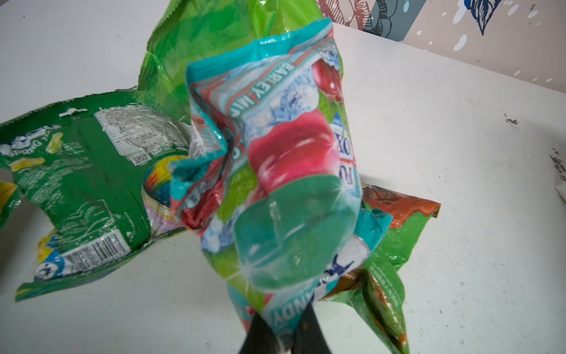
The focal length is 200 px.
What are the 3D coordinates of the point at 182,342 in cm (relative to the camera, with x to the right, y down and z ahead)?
(-7.1, 11.4, 14.3)

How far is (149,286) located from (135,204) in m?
0.065

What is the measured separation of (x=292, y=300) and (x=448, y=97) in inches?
17.18

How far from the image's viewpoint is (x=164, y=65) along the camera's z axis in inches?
5.17

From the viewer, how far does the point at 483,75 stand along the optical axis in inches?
16.19

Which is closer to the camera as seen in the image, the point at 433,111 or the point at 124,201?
the point at 124,201

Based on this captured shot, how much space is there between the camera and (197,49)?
0.402ft

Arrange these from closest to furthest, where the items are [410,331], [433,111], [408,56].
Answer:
[410,331]
[433,111]
[408,56]

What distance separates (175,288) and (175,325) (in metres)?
0.023

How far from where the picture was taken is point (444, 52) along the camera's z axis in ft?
1.387

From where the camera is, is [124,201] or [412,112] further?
[412,112]

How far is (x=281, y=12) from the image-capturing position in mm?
128

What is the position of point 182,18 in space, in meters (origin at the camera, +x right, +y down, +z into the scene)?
(-0.059, -0.086, 0.118)

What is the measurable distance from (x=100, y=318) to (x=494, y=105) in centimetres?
60.7

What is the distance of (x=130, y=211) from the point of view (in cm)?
13.1

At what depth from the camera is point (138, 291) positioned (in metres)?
0.150

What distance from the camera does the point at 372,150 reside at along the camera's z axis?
260 millimetres
